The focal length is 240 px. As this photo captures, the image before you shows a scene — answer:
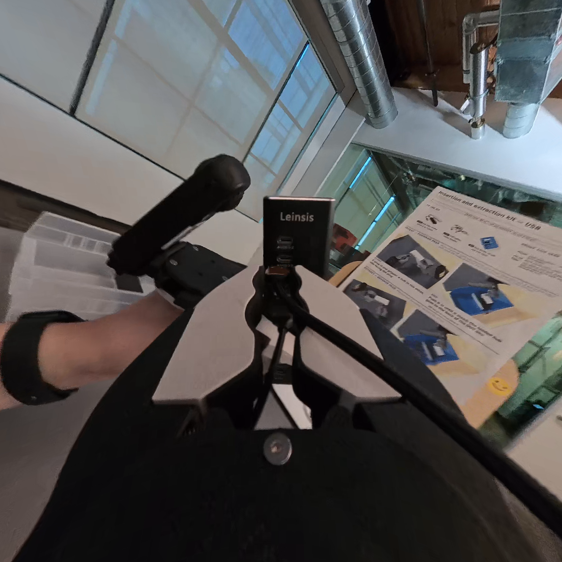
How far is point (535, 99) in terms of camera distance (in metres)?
1.80

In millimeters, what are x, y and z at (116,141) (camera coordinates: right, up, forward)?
(-1520, 1285, 2223)

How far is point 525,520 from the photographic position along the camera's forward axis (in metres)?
2.13

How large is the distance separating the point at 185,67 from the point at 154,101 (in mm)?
430

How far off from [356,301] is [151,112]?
109.68 inches

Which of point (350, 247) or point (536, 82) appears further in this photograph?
point (350, 247)

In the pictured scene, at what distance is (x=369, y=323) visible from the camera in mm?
88

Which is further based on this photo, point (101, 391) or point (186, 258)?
point (101, 391)

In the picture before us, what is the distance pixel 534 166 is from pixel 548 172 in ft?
0.39

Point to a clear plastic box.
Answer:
(66, 262)

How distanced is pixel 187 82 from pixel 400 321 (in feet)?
9.65

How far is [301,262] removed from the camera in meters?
0.18

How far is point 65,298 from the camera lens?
324 mm

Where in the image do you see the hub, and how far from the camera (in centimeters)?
[296, 234], 17.1 centimeters

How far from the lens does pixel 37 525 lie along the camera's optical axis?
43mm

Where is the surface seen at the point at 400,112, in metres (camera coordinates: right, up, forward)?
(1.487, 2.084, 2.983)

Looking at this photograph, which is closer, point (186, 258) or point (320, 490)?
point (320, 490)

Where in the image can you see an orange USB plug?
(276, 271)

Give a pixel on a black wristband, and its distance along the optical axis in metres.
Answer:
(29, 358), 0.158 metres

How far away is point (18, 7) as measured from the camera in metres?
1.59

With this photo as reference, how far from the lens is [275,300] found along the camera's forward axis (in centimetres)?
16.8
